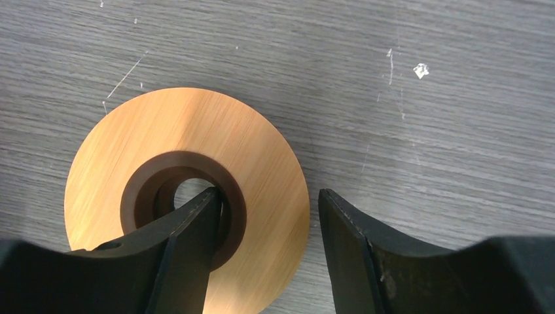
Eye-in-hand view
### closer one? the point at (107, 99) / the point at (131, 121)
point at (131, 121)

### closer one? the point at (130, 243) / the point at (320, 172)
point at (130, 243)

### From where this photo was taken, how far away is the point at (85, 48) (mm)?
156

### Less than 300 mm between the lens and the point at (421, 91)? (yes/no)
Yes.

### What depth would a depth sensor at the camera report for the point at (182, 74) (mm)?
156

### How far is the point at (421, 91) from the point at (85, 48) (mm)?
187

